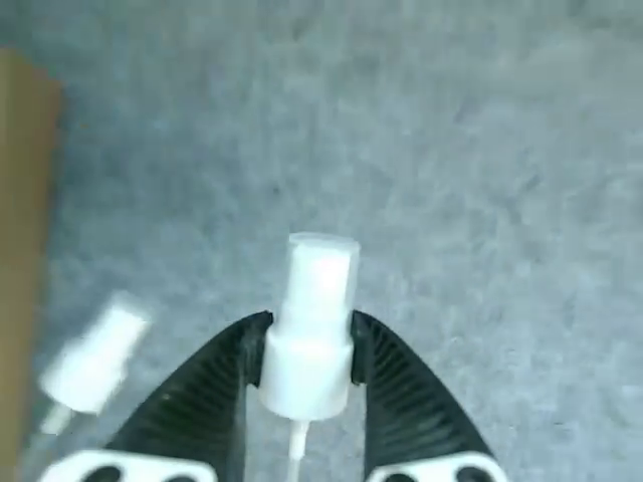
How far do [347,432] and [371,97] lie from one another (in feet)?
0.46

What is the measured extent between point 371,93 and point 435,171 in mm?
41

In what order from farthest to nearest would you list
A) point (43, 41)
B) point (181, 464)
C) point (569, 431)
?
point (569, 431), point (43, 41), point (181, 464)

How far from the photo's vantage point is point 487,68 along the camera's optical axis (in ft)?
0.61

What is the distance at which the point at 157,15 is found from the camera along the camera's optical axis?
17.4cm

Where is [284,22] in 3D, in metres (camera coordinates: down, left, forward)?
(-0.086, 0.019, 0.178)

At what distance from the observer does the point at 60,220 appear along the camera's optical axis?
0.18 metres

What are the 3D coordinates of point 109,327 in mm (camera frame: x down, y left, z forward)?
(31, 81, 165)

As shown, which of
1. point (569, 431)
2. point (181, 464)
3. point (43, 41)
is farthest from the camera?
point (569, 431)

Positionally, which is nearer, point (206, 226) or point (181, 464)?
point (181, 464)

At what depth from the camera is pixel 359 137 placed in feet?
0.60

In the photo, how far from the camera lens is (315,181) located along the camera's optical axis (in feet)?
0.60

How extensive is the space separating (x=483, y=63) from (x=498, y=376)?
5.19 inches

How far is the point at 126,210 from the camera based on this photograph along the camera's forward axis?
178mm

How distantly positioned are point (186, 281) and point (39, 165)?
67 mm

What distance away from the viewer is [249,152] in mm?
181

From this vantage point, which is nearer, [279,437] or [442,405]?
[442,405]

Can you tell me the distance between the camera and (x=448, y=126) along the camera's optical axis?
18.7 cm

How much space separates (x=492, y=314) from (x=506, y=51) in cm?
11.0

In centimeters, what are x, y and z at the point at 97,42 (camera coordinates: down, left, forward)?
(-7.6, 8.9, 17.3)

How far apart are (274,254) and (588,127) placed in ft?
0.47

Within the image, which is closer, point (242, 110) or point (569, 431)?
point (242, 110)

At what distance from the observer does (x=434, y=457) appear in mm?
80
